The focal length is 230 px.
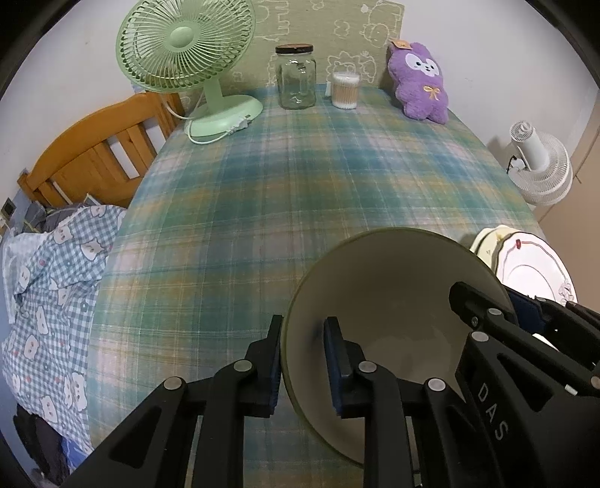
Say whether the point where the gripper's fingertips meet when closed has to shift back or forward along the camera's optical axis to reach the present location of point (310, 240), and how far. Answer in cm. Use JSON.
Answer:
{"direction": "forward", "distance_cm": 10.5}

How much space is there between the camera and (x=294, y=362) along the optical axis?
0.089 meters

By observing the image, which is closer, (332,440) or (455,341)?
(332,440)

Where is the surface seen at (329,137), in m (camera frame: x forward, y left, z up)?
(0.332, -0.044, 0.200)

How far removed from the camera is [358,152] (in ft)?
1.020

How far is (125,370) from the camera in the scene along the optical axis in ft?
0.543

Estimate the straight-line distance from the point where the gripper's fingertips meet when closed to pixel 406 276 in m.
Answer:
0.069

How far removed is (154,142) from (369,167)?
619 mm

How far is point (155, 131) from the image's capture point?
18.89 inches

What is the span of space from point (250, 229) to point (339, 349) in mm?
188

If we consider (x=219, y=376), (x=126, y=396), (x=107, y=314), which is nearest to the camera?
(x=219, y=376)

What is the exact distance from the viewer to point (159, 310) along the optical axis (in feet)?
0.655

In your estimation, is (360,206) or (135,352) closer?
(135,352)

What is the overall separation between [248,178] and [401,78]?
409 millimetres

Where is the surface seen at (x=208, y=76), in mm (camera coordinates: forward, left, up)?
(251, 147, 290)

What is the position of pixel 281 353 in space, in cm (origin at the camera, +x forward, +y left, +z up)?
(8.5, 0.8, -3.6)

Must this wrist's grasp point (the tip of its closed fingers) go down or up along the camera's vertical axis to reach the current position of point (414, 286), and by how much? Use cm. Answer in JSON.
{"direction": "up", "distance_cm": 1.9}

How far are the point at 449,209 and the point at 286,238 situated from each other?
21.6cm

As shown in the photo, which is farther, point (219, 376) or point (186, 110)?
point (186, 110)

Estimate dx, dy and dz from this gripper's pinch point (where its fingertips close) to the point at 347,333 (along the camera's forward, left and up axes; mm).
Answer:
(3, -28, -9)

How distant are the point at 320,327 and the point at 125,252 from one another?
271mm

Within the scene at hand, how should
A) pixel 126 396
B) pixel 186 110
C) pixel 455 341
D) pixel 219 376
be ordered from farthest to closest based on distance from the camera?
pixel 186 110 > pixel 126 396 > pixel 455 341 > pixel 219 376

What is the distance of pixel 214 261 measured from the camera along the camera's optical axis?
0.226 m

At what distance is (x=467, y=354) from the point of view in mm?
61

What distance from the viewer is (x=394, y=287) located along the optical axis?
0.443 ft

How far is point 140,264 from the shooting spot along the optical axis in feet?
0.743

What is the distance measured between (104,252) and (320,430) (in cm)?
75.6
